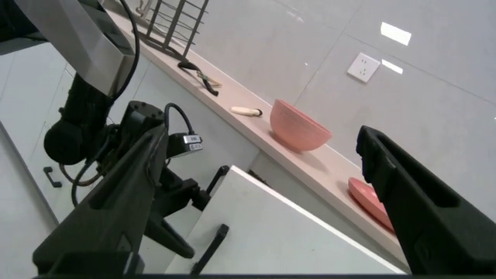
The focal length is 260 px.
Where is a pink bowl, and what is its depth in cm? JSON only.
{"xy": [304, 135], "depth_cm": 48.6}
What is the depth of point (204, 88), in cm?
58.2
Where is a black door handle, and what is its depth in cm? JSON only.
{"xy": [47, 170], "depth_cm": 89.6}
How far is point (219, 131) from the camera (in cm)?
53.4
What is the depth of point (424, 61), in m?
0.838
